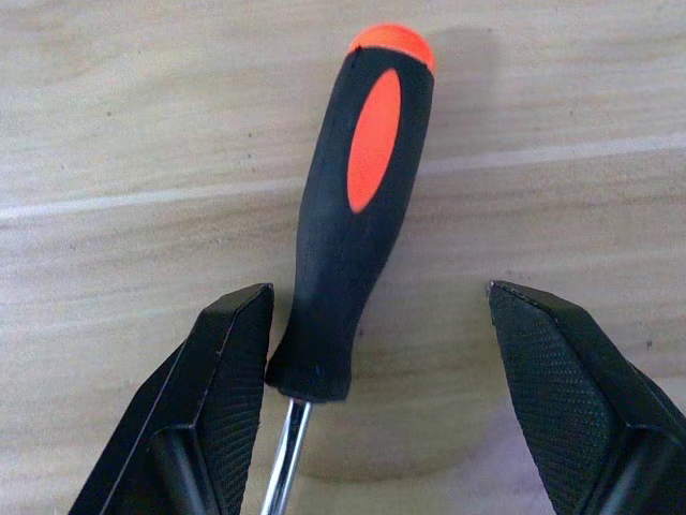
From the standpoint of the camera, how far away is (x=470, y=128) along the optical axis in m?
0.11

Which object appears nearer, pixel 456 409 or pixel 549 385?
pixel 549 385

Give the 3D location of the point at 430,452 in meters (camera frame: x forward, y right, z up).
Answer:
(0.099, 0.021, -0.045)

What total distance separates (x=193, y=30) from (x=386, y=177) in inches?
3.07

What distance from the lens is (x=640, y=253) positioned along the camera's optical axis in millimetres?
106

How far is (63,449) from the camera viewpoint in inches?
4.09

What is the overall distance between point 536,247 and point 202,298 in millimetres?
87

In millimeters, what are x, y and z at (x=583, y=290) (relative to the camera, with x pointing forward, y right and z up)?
(105, 61, -8)

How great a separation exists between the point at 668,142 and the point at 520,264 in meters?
0.05

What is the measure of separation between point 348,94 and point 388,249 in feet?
0.12

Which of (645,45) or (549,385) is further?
(645,45)

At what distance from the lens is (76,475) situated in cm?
10.3

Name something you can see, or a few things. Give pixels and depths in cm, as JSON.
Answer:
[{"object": "orange-and-black handle", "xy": [359, 204], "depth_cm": 9.3}]

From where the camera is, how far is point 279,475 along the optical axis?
0.09 meters

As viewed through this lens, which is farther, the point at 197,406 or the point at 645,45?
the point at 645,45

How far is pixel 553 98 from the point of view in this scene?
4.51 inches

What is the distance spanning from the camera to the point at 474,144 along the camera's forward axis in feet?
0.37

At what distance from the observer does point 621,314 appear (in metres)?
0.10
